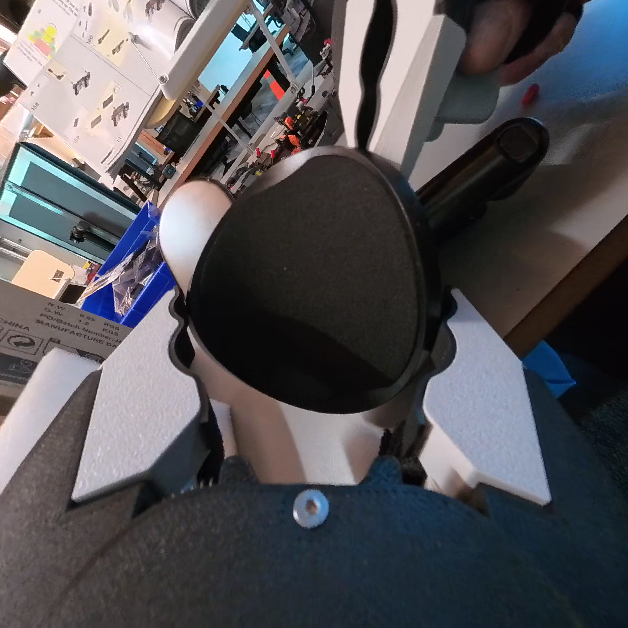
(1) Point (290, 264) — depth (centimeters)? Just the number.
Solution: 11.8
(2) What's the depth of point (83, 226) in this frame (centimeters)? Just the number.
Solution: 71.1
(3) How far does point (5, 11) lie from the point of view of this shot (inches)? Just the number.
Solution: 149.5
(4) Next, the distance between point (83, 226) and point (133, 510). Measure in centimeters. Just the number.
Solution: 89.5
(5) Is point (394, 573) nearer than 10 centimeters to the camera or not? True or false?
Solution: true
